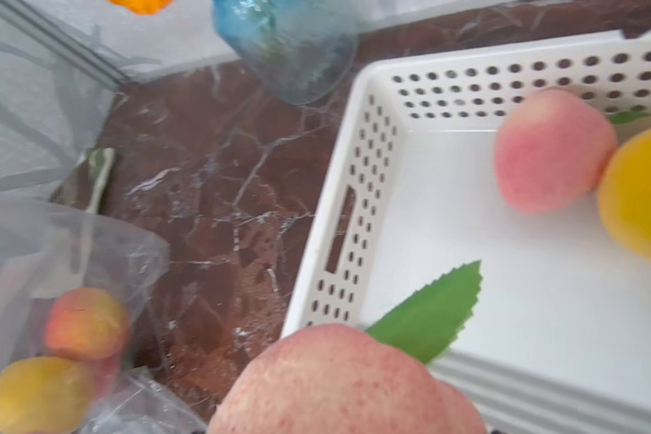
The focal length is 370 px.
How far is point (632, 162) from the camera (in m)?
0.21
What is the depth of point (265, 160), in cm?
45.4
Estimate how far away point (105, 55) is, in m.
0.69
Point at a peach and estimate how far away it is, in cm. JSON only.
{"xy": [557, 139], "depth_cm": 23.2}
